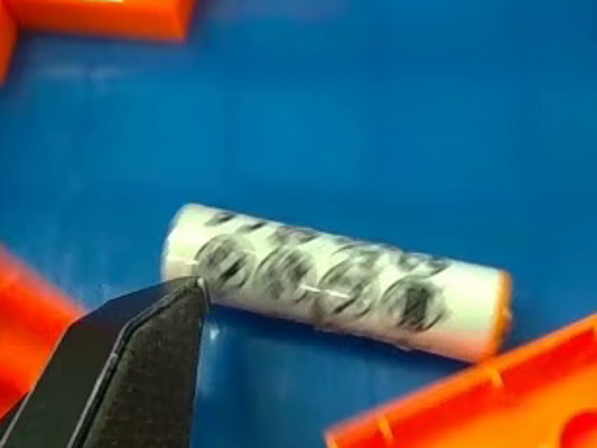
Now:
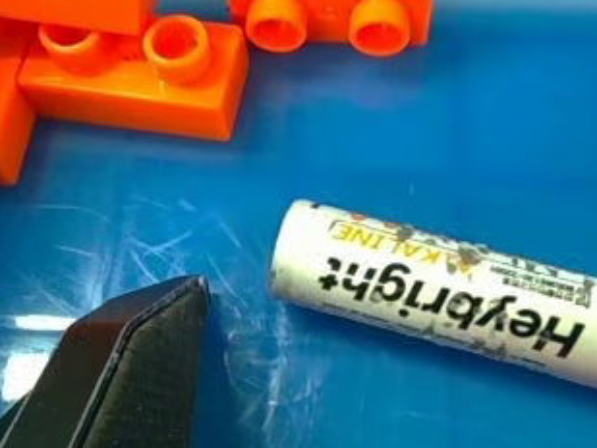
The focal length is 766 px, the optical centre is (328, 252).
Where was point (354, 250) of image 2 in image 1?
moved
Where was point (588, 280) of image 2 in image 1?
moved
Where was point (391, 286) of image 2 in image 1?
moved
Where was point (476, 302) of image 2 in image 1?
moved
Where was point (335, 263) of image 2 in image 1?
moved
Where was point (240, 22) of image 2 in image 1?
out of view
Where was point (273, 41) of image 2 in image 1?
out of view
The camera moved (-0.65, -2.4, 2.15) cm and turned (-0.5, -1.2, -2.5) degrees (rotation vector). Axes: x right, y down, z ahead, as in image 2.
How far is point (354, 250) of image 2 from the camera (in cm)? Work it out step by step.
Same point in image 1: it moved, so can't triangulate
Depth ≈ 9.7 cm
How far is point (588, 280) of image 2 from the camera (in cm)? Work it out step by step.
Same point in image 1: it moved, so can't triangulate
Depth ≈ 9.7 cm
